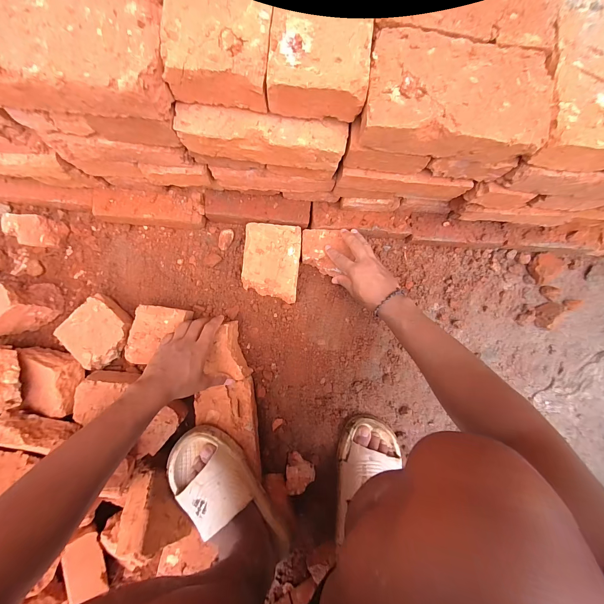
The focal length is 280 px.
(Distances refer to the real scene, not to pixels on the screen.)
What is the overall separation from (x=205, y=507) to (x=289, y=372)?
25.3cm

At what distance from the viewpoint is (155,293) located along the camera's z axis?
0.56 metres

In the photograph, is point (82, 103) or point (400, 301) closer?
point (82, 103)

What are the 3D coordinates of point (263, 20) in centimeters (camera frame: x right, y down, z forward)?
(-3.7, -27.1, 26.9)

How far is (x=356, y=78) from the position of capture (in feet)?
0.89

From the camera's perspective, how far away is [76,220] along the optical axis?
565 millimetres

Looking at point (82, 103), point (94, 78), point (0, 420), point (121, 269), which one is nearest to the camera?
point (94, 78)

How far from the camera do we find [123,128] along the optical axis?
1.099ft

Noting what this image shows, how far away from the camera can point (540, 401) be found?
59.5 centimetres

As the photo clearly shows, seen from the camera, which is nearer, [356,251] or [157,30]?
[157,30]

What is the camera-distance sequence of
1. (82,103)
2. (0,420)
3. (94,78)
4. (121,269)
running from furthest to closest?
(121,269), (0,420), (82,103), (94,78)

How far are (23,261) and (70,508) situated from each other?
1.636 feet

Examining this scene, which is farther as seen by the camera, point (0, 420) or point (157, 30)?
point (0, 420)

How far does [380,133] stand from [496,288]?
468 millimetres

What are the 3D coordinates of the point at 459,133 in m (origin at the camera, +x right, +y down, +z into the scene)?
(0.161, -0.172, 0.285)

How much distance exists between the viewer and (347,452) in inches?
21.19

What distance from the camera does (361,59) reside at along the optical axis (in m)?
0.27

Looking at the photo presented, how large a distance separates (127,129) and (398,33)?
1.047ft

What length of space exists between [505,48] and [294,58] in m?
0.22

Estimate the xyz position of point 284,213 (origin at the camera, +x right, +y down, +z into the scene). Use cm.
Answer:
(-3.3, -16.6, 52.5)

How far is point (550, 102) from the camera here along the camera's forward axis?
292mm

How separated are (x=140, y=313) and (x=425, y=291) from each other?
1.819 ft

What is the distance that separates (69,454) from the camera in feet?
0.98
